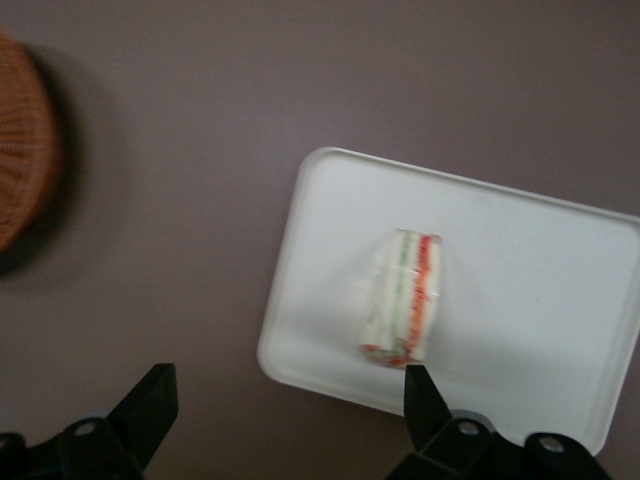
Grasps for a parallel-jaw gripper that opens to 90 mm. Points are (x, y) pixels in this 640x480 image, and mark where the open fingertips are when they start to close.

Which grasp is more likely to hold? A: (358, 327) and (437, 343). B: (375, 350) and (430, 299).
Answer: A

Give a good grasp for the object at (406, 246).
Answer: [[364, 319], [440, 330]]

